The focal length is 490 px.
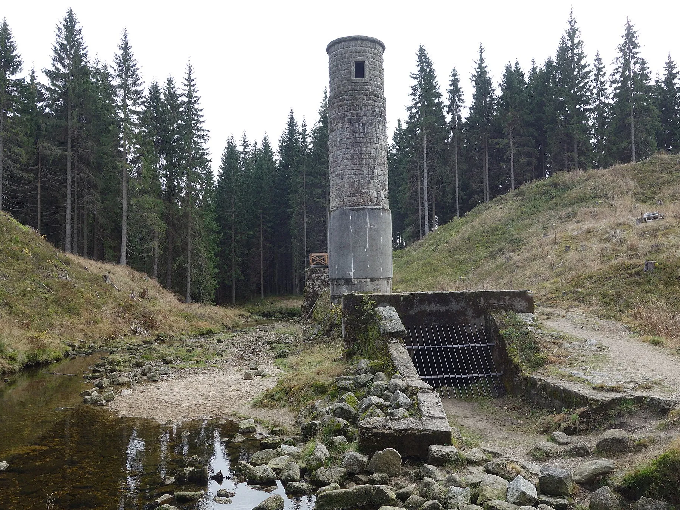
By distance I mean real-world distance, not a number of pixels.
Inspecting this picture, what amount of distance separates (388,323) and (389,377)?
1466mm

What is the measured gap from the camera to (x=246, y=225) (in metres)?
50.6

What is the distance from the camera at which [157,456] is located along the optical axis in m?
7.44

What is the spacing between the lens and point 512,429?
7435mm

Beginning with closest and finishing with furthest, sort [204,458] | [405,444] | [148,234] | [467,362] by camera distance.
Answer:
[405,444], [204,458], [467,362], [148,234]

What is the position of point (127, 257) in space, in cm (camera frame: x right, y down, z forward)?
(-1868, 20, 4297)

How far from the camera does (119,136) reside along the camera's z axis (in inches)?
1246

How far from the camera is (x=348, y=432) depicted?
23.5 ft

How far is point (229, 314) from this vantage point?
33084mm

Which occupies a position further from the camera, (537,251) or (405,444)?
(537,251)

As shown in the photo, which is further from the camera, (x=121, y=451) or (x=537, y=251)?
(x=537, y=251)

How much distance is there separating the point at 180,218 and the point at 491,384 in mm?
32790

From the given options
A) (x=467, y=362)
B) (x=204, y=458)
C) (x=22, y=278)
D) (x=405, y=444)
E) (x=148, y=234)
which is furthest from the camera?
(x=148, y=234)

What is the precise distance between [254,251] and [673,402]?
4733 centimetres

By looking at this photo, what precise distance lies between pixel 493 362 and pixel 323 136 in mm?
39085

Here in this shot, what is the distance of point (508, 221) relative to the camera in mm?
30833

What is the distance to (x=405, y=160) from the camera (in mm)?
49861

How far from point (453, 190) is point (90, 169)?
30453 mm

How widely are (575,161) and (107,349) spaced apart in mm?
36884

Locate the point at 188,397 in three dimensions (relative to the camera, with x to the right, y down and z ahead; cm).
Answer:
(-355, 335, 1143)

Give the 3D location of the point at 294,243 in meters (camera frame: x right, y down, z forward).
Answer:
(-4.58, -1.18, 49.47)

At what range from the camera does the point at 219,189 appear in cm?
5259

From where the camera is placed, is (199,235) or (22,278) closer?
(22,278)
